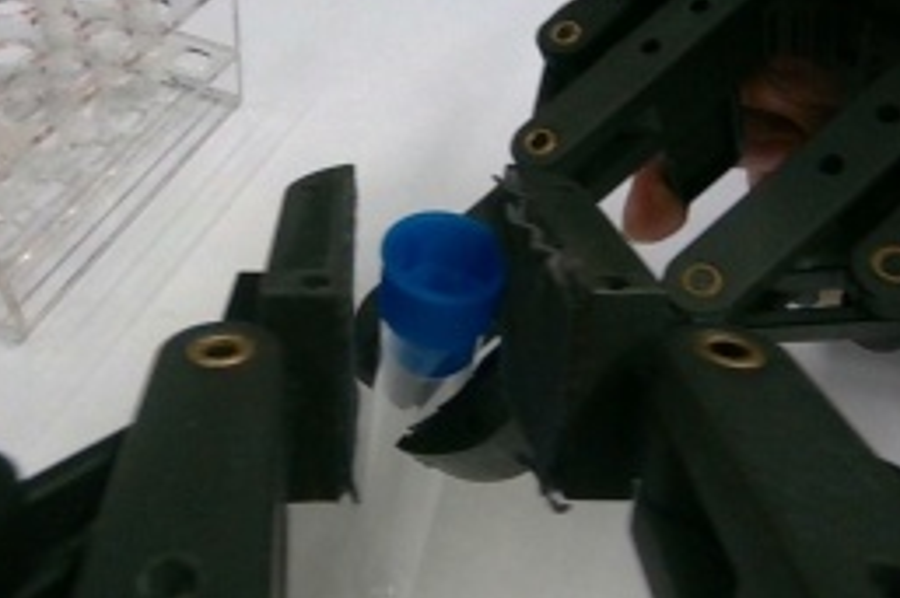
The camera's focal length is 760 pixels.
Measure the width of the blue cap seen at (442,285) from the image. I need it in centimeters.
about 1.5 cm
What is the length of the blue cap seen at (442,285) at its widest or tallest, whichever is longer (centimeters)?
about 2.2 cm
